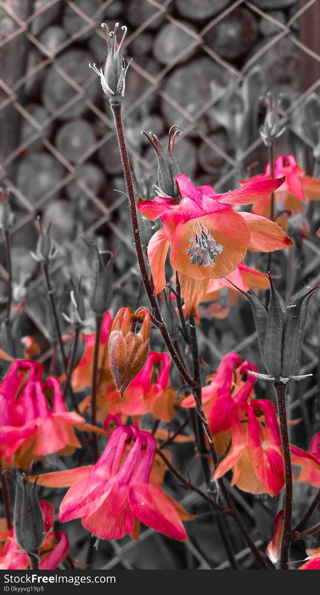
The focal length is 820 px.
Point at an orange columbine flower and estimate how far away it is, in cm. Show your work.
Location: (208, 234)
Endpoints: (150, 258), (282, 181)
Apparent span = √((282 − 150)² + (258 − 181)²) = 153 px
Physical span ≈ 3.9 cm
Distance from the camera = focal length × physical span ÷ apparent span = 820 × 3.9 ÷ 153 = 20.9 cm
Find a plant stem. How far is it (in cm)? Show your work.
Location: (139, 241)
Endpoints: (113, 103), (186, 382)
Apparent span = √((186 − 113)² + (382 − 103)²) = 288 px
Physical span ≈ 7.2 cm
Distance from the camera = focal length × physical span ÷ apparent span = 820 × 7.2 ÷ 288 = 20.5 cm
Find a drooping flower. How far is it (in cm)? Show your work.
Location: (120, 491)
Endpoints: (40, 475), (192, 517)
Apparent span = √((192 − 40)² + (517 − 475)²) = 158 px
Physical span ≈ 4.2 cm
Distance from the camera = focal length × physical span ÷ apparent span = 820 × 4.2 ÷ 158 = 21.8 cm
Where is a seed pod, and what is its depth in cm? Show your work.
Location: (274, 333)
Endpoints: (270, 277), (272, 375)
Apparent span = √((272 − 270)² + (375 − 277)²) = 98 px
Physical span ≈ 2.3 cm
Distance from the camera = focal length × physical span ÷ apparent span = 820 × 2.3 ÷ 98 = 19.2 cm
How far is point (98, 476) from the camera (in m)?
0.225
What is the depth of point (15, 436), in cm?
25.5
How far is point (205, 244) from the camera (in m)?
0.206
